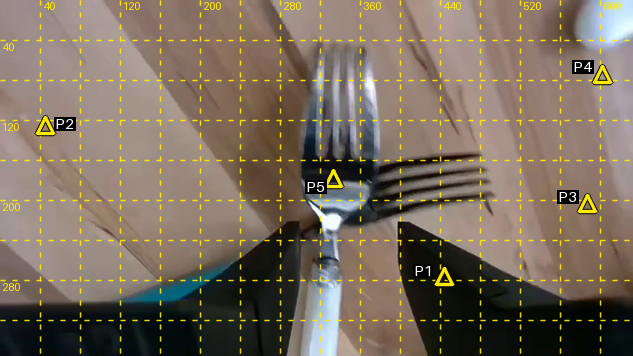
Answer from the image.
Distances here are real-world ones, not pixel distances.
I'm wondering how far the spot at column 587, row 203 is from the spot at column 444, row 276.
The spot at column 444, row 276 and the spot at column 587, row 203 are 10.7 cm apart.
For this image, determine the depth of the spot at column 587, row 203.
The spot at column 587, row 203 is at a depth of 13.5 cm.
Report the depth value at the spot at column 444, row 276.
The spot at column 444, row 276 lies at roughly 7.2 cm from the camera.
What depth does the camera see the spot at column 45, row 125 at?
The estimated depth of the spot at column 45, row 125 from the camera is 10.9 cm.
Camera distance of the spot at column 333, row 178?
The camera sees the spot at column 333, row 178 at a depth of 10.6 cm.
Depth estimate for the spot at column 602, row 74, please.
The range from the camera to the spot at column 602, row 74 is 11.5 cm.
